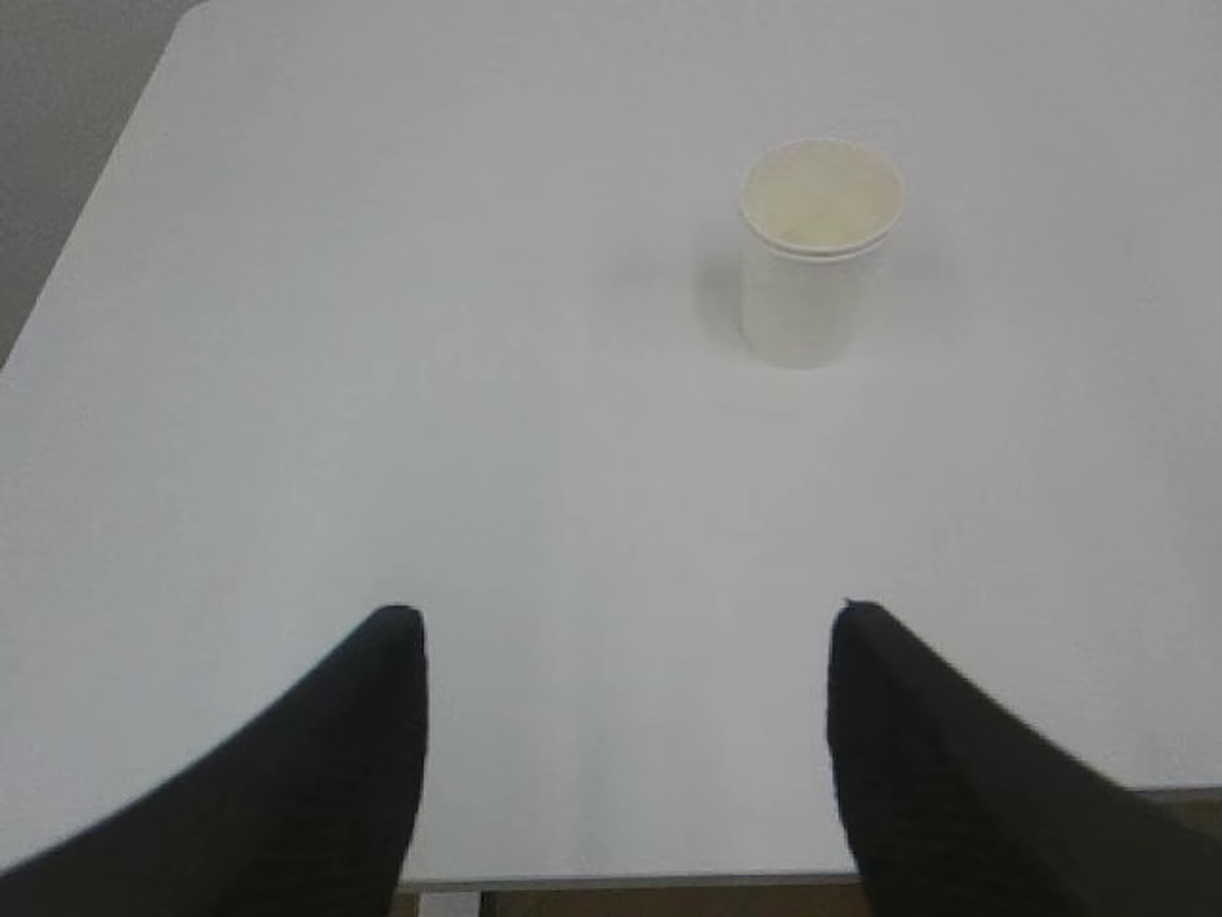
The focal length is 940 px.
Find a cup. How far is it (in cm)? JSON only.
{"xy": [821, 201], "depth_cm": 43.6}
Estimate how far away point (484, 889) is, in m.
0.319
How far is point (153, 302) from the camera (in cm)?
49.1
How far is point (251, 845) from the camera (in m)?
0.070
